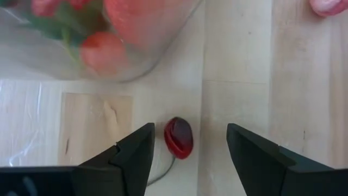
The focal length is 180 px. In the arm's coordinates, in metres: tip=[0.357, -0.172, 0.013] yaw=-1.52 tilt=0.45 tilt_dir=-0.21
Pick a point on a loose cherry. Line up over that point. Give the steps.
Loose cherry: pixel (179, 137)
Going straight down, the gripper lands at: (191, 130)
Gap right in the picture ≈ -0.009 m
Gap up in the picture ≈ -0.004 m
Picture right, in the arm's axes = (cos(yaw), sin(yaw)) = (cos(-1.52), sin(-1.52)) = (0.051, -0.999)
Picture up, in the arm's axes = (-sin(yaw), cos(yaw)) = (0.999, 0.051)
Move = gap right × picture right + gap up × picture up = -0.009 × (0.051, -0.999) + (-0.004) × (0.999, 0.051) = (-0.004, 0.009) m
Target = tip + move = (0.357, -0.172) + (-0.004, 0.009) = (0.353, -0.163) m
Length of the move = √((-0.004)² + 0.009²) = 0.010 m
Already lined up (within 0.02 m)? 0.010 < 0.02, so yes
